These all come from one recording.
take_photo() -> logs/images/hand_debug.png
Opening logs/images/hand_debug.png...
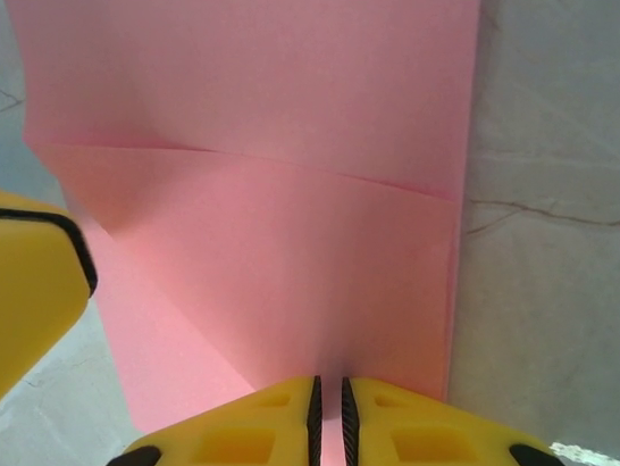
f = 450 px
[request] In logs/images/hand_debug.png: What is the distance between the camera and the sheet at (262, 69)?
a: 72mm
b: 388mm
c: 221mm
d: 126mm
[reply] a: 72mm
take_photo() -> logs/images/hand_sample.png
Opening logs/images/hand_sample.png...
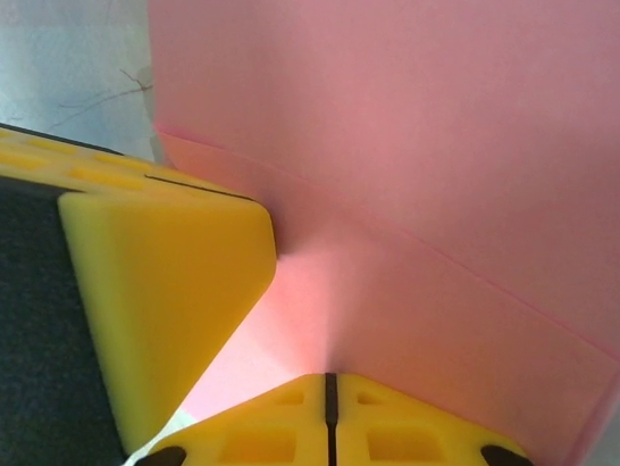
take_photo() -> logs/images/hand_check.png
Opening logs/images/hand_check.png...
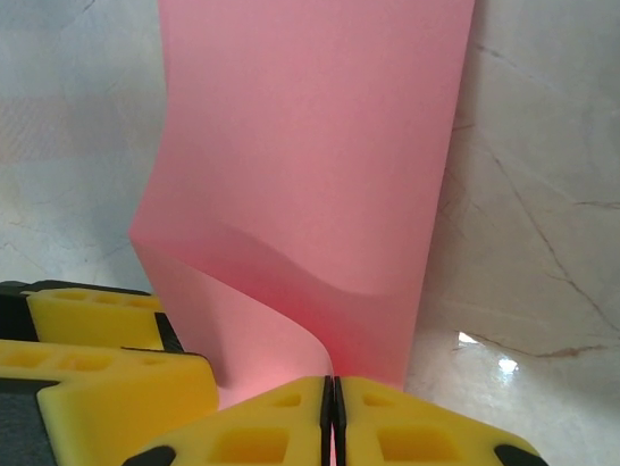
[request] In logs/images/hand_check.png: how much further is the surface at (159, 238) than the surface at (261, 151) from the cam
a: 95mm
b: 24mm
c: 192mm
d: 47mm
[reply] b: 24mm
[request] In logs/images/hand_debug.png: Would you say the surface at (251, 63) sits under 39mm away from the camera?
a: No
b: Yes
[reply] a: No
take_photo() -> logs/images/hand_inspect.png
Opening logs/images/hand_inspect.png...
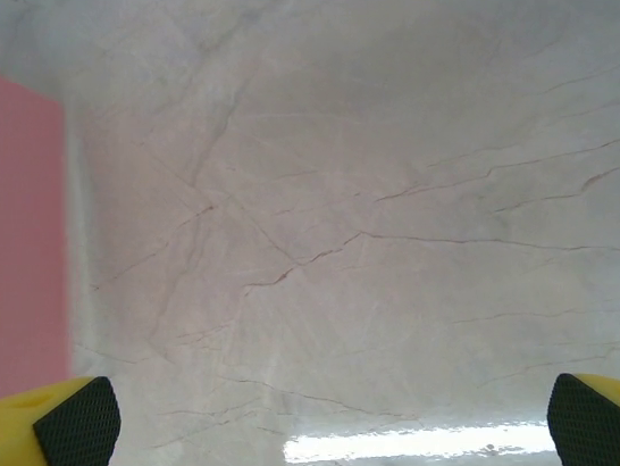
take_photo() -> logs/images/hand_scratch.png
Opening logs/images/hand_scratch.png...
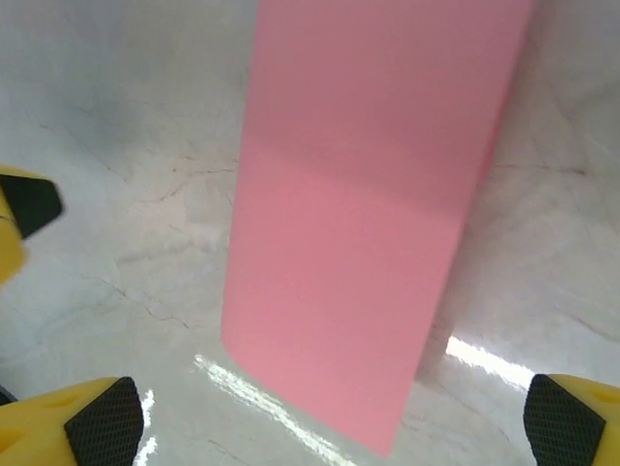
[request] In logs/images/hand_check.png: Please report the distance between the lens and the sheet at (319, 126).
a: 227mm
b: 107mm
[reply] b: 107mm
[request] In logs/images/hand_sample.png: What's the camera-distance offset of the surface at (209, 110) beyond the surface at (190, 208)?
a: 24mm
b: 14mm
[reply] a: 24mm
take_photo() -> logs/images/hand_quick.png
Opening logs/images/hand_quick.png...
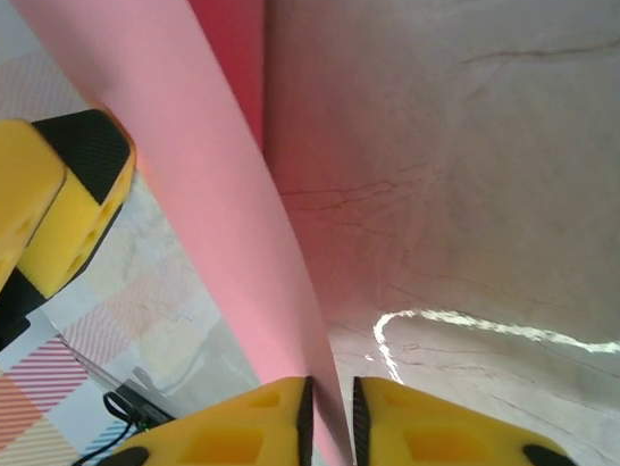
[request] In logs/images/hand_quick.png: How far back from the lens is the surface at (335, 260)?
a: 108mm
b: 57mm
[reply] a: 108mm
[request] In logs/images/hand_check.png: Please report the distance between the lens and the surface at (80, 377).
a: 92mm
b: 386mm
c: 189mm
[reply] a: 92mm
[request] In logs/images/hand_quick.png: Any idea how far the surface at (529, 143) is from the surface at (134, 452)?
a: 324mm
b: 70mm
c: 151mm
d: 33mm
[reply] b: 70mm
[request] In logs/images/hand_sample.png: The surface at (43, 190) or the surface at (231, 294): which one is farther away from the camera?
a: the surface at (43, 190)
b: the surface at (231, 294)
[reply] b: the surface at (231, 294)
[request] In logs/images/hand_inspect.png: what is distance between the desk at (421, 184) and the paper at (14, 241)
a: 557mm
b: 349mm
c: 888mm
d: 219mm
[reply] d: 219mm
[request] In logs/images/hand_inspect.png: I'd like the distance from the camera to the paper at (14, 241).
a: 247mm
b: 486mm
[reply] a: 247mm
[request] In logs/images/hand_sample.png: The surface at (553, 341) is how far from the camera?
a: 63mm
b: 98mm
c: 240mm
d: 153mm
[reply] a: 63mm
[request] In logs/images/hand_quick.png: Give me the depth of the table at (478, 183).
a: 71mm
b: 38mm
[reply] a: 71mm
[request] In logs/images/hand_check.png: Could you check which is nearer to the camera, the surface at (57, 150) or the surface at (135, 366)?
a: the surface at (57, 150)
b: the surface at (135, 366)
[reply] b: the surface at (135, 366)
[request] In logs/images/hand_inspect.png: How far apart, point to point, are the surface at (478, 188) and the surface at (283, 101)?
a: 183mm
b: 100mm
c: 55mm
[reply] b: 100mm
